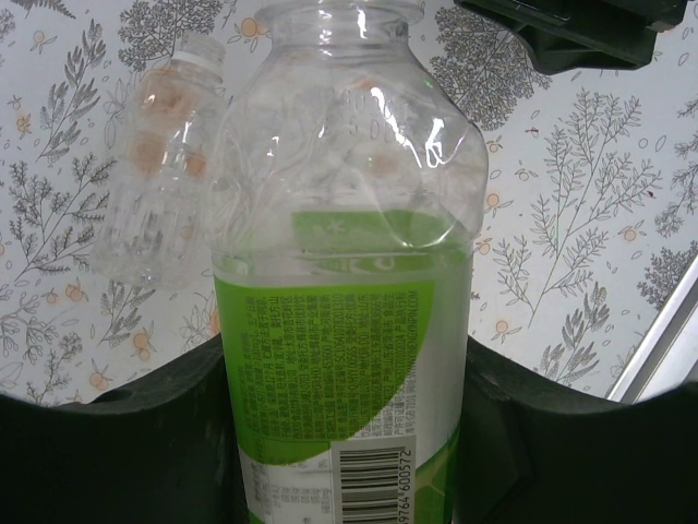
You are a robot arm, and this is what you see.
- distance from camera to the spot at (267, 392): 8.1 centimeters.
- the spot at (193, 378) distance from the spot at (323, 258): 3.7 centimeters.
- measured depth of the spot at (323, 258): 7.6 centimeters.
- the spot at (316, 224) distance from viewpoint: 8.1 centimeters.
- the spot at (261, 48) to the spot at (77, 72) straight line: 13.7 centimeters.
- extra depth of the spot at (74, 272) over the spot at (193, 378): 23.4 centimeters.
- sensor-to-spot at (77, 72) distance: 31.0 centimeters.
